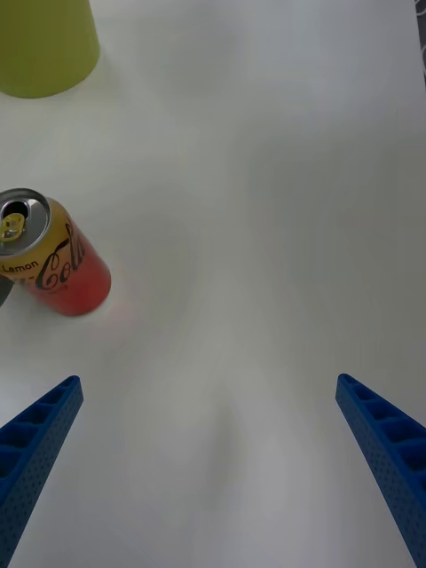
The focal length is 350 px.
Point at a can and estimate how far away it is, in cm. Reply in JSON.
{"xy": [37, 243], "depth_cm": 22.8}
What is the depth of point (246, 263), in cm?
35.0
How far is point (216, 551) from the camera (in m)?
0.262
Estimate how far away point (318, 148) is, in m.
0.403
